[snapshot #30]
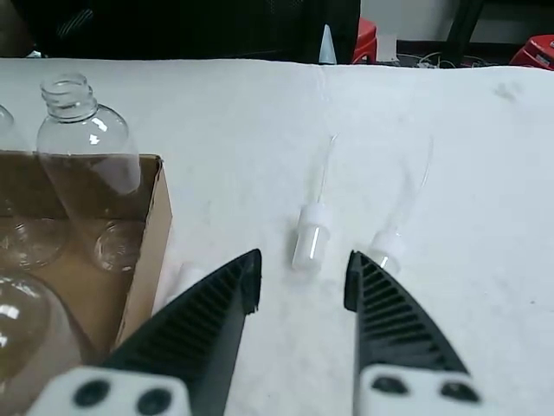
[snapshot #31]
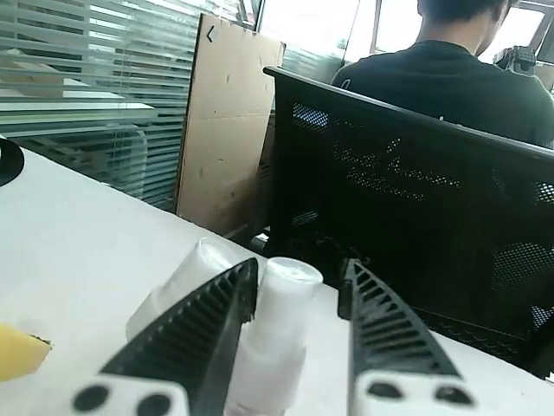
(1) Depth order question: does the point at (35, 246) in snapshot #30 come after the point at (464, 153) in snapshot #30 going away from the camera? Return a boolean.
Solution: False
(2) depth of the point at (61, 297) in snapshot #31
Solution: ~321 millimetres
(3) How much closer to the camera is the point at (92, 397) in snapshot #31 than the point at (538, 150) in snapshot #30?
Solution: 283 millimetres
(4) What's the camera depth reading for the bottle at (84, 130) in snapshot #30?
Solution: ~172 millimetres
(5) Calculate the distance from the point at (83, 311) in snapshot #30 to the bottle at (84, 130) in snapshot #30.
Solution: ~117 millimetres
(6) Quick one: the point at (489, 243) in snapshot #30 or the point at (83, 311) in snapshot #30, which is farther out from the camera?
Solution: The point at (489, 243) in snapshot #30
